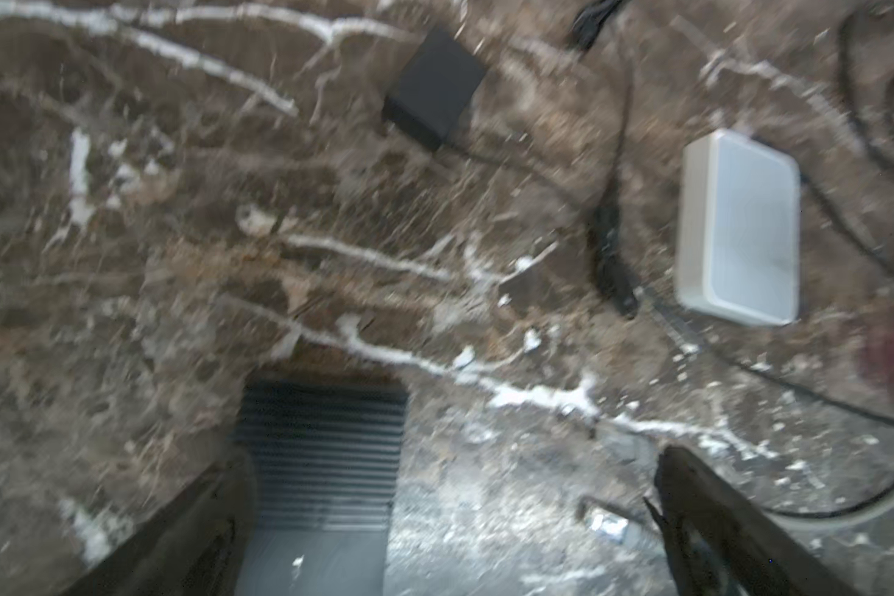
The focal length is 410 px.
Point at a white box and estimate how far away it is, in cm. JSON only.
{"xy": [736, 265], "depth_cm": 24.4}
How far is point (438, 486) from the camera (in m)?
0.196
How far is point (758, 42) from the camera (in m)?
0.318
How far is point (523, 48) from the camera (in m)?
0.253
